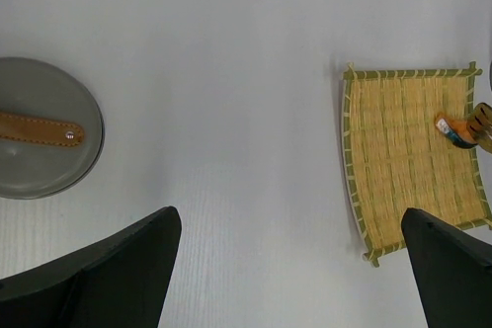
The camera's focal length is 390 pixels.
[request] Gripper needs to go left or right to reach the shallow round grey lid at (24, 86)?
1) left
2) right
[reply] 1
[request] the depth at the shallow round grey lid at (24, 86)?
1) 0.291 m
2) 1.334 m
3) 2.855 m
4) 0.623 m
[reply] 1
